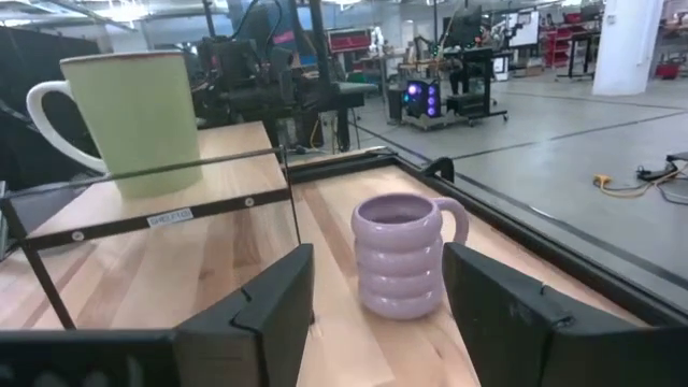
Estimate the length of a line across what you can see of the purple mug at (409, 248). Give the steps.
Real size: about 12.4 cm
Opposite edges: (409, 192), (409, 319)
Size in the image = 319 - 192 = 127 px
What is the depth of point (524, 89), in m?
5.874
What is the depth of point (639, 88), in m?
4.950
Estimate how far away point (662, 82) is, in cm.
528.3
